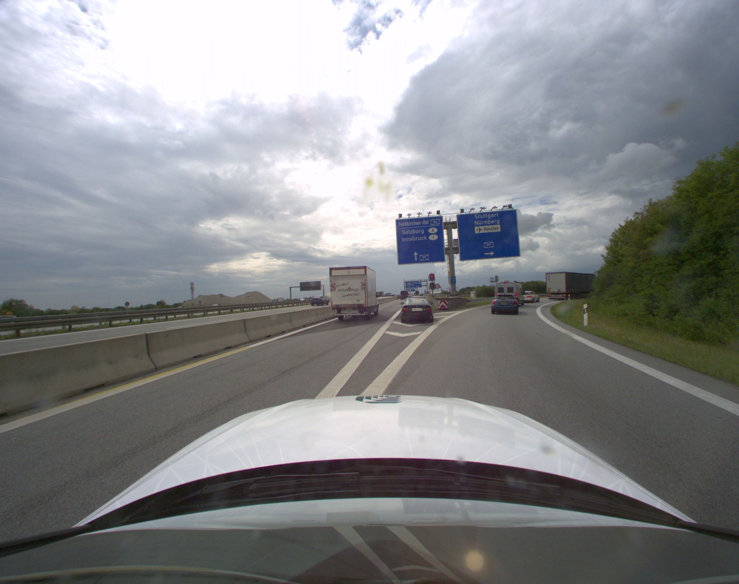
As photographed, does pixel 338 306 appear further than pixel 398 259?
No

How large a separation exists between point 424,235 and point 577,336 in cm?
2586

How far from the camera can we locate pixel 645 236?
55.6 feet

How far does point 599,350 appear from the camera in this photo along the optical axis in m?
6.91

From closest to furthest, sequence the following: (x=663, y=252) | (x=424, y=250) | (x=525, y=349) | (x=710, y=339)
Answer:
(x=525, y=349), (x=710, y=339), (x=663, y=252), (x=424, y=250)

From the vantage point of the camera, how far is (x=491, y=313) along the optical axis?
19.9 m

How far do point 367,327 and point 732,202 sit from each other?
44.5 feet

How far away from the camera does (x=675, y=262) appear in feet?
39.6

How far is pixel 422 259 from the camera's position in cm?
3375

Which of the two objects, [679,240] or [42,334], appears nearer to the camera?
[679,240]

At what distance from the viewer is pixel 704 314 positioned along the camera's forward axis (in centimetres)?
969

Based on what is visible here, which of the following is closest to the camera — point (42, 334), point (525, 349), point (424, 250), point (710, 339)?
point (525, 349)

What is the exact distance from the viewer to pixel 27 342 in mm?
11548

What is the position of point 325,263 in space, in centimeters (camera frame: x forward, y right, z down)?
(1529, -273, -146)

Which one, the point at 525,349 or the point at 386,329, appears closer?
the point at 525,349

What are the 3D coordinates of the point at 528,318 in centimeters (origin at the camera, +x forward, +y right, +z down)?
(1561, 870, 159)

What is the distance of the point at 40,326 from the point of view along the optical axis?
1362 centimetres

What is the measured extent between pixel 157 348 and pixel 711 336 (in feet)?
50.7

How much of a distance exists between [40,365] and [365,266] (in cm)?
1219

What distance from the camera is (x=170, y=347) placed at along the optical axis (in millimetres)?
6560

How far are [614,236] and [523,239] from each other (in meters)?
8.91

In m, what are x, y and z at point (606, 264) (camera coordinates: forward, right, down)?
(29.51, 24.75, -2.70)

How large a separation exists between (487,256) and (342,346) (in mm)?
29057
